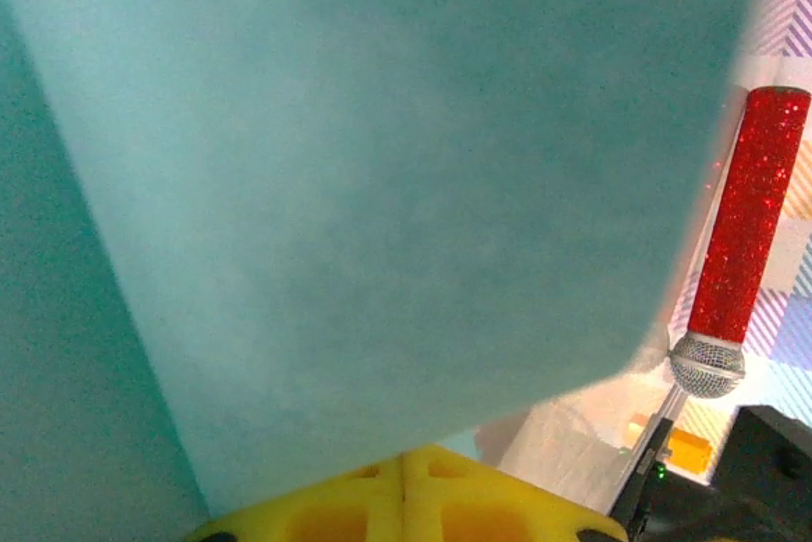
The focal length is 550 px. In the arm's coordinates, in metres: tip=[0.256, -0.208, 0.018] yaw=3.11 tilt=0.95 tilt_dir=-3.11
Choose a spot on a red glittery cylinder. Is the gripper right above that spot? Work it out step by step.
Red glittery cylinder: pixel (769, 138)
Going straight down, the gripper lands at: (375, 459)
Offset right in the image ≈ 0.414 m
Offset up in the image ≈ 0.000 m
Image right, in the arm's axes = (cos(yaw), sin(yaw)) = (cos(3.11), sin(3.11)) = (-1.000, 0.032)
Image up, in the arm's axes = (-sin(yaw), cos(yaw)) = (-0.032, -1.000)
Move = offset right · image right + offset up · image up = 0.414 · (-1.000, 0.032) + 0.000 · (-0.032, -1.000) = (-0.414, 0.013) m
Goal = tip + move = (0.256, -0.208) + (-0.414, 0.013) = (-0.158, -0.195) m
Length of the move = √((-0.414)² + 0.013²) = 0.414 m
Lined up (within 0.02 m)? 0.414 ≥ 0.02, so no
